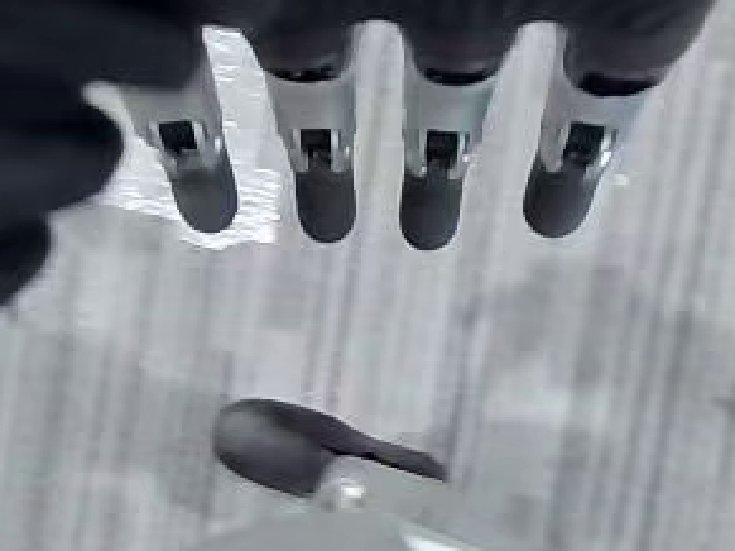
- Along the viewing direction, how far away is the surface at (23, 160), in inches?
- 2.9 inches.
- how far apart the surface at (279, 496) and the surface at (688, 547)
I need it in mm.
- 334 millimeters.
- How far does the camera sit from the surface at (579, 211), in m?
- 0.190 meters.
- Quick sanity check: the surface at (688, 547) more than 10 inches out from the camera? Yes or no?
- Yes.
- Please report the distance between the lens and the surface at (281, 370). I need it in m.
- 0.641 meters.
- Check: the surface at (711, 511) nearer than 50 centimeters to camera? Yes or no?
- No.
